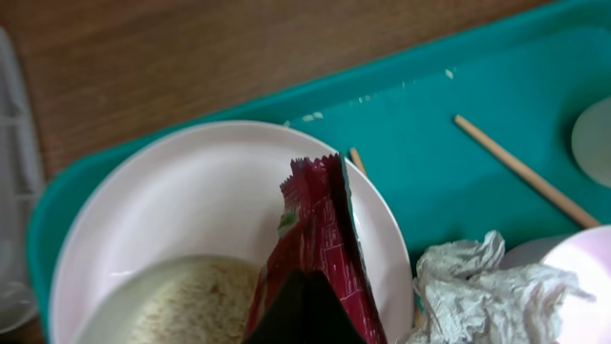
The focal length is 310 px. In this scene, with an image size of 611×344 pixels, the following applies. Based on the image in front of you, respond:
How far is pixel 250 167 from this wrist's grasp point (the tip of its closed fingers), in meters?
0.097

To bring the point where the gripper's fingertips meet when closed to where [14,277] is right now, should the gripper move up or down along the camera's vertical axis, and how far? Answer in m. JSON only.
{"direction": "down", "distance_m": 0.023}

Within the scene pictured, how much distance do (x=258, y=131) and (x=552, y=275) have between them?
0.528 feet

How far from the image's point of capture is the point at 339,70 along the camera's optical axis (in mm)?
204

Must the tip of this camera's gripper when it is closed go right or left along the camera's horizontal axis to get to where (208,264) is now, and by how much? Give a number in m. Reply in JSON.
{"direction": "left", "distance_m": 0.055}

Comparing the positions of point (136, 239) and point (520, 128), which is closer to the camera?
point (136, 239)

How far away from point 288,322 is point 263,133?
0.129 metres

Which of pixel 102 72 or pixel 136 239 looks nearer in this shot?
pixel 136 239

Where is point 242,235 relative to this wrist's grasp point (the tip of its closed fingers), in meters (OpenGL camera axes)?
(-0.037, -0.003, -0.087)

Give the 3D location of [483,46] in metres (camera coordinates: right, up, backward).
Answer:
(0.115, 0.082, -0.200)

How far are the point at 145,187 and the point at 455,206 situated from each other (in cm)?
18.4

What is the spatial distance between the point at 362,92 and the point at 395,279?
4.48 inches

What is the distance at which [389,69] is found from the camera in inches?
7.54

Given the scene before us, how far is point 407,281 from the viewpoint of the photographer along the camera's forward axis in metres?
0.170

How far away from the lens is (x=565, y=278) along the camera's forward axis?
0.140 metres

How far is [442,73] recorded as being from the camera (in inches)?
8.03

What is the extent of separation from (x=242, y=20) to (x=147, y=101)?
81 millimetres

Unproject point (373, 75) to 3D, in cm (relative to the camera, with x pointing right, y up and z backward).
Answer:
(4.1, 6.0, -19.1)

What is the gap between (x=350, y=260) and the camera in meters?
0.102

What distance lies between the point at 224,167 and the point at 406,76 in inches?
5.00

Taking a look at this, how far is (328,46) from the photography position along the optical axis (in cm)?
20.6

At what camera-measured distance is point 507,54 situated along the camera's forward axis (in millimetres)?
208

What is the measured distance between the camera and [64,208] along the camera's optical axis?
0.572 feet

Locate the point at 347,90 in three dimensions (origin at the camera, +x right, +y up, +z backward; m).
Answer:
(0.025, 0.051, -0.193)
